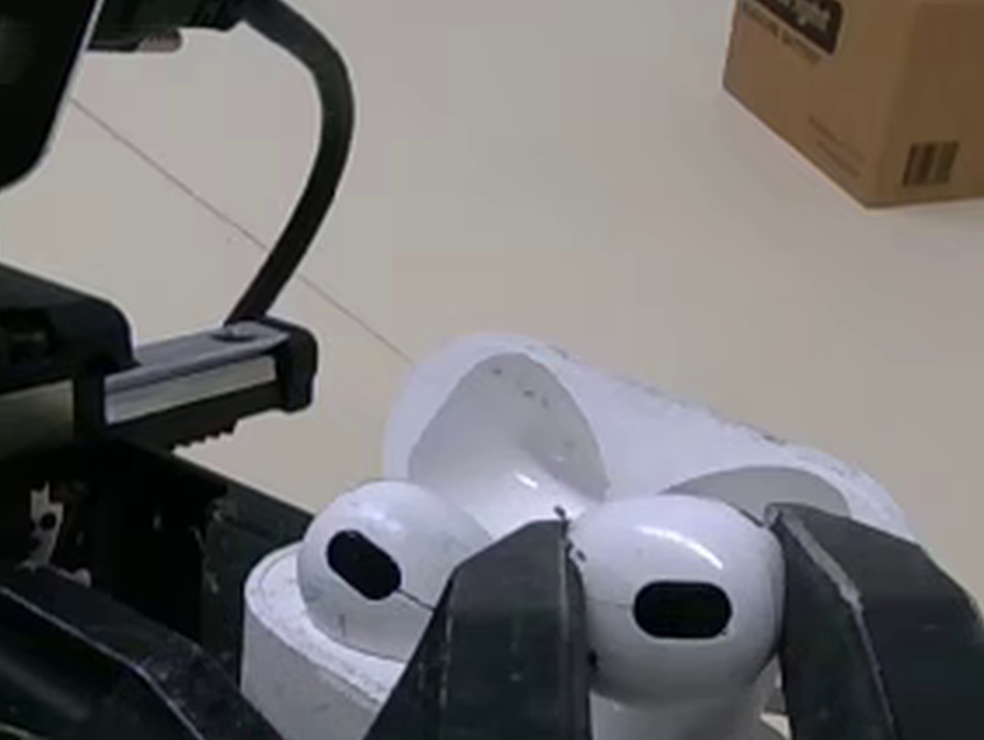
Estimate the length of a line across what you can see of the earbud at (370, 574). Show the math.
Real span: about 1.4 cm
Endpoints: (328, 636), (427, 492)
Apparent span = sqrt((427 - 328)^2 + (636 - 492)^2) = 175 px
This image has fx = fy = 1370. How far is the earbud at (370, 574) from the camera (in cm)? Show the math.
Distance from the camera = focal length * real span / apparent span = 1370 * 1.4 / 175 = 11.0 cm
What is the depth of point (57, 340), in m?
0.151
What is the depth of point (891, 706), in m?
0.072
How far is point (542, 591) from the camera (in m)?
0.084
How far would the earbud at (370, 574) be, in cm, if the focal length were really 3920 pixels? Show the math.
Distance from the camera = focal length * real span / apparent span = 3920 * 1.4 / 175 = 31.4 cm
